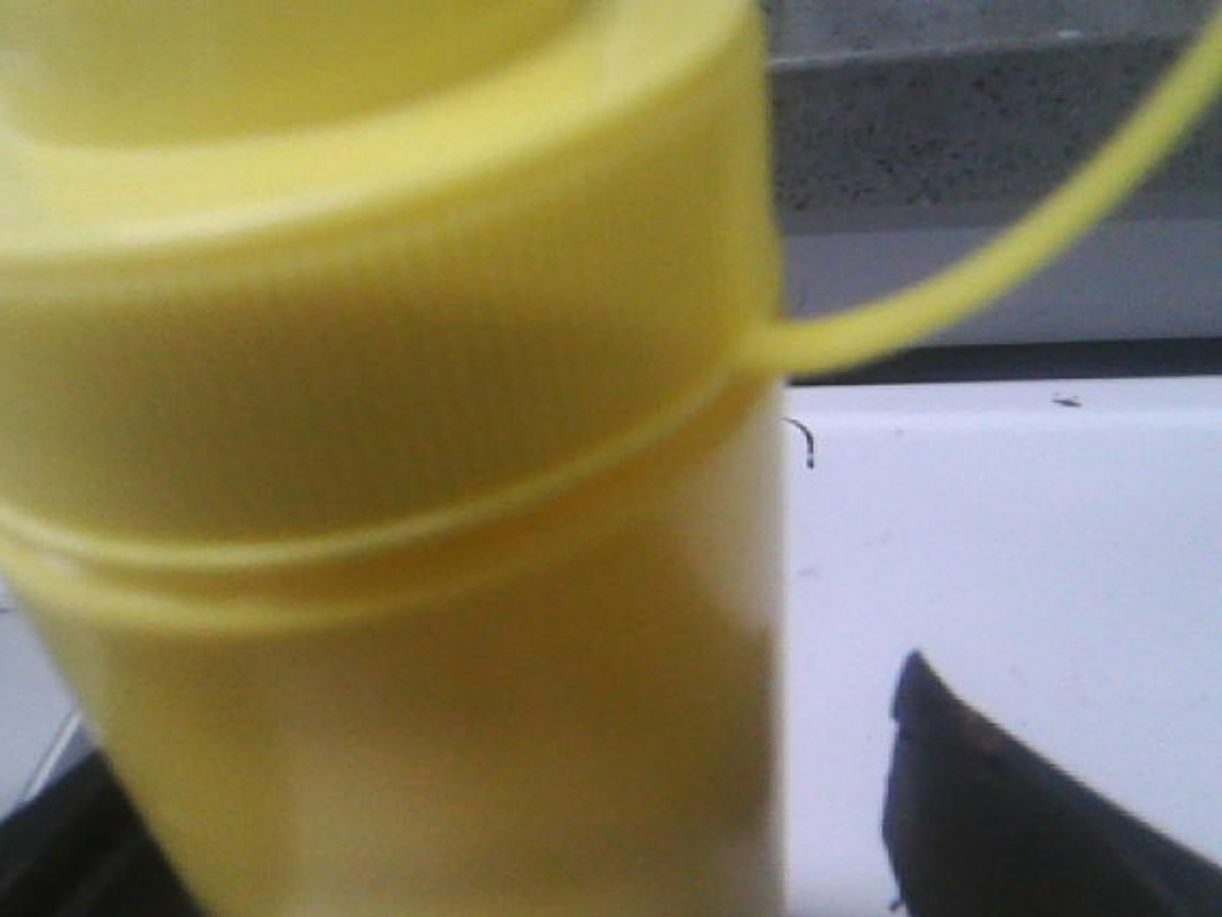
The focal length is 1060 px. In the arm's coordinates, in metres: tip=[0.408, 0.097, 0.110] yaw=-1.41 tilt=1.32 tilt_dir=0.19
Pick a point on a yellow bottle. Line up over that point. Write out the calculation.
Yellow bottle: at (345, 343)
Spot straight below the gripper: (554, 783)
Gap right in the picture: about -0.010 m
Gap up in the picture: about 0.004 m
Picture right, in the arm's axes = (cos(yaw), sin(yaw)) = (cos(-1.41), sin(-1.41)) = (0.160, -0.987)
Picture up, in the arm's axes = (-sin(yaw), cos(yaw)) = (0.987, 0.160)
Move = gap right * picture right + gap up * picture up = -0.010 * (0.160, -0.987) + 0.004 * (0.987, 0.160) = (0.002, 0.011) m
New position = tip + move = (0.408, 0.097) + (0.002, 0.011) = (0.410, 0.108) m
Distance to move = sqrt(0.002^2 + 0.011^2) = 0.011 m
Lined up already (within 0.02 m)? 0.011 < 0.02, so yes
